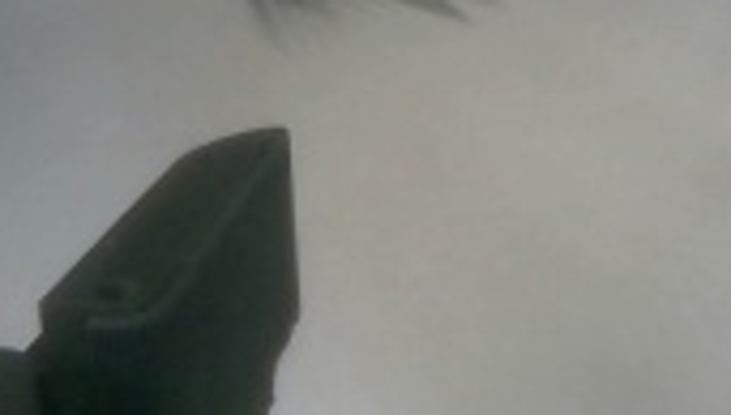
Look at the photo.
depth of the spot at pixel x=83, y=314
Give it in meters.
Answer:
Roughly 0.073 m.
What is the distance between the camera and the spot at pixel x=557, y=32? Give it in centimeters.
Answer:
Its depth is about 25.2 cm.
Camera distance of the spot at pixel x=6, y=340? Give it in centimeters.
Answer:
The depth is 23.5 cm.
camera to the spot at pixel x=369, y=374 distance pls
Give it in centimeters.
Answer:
20.3 cm or so.
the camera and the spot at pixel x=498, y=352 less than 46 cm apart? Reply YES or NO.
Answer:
YES
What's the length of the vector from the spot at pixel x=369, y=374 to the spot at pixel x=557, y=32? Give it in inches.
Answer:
I'd say 4.3 in.
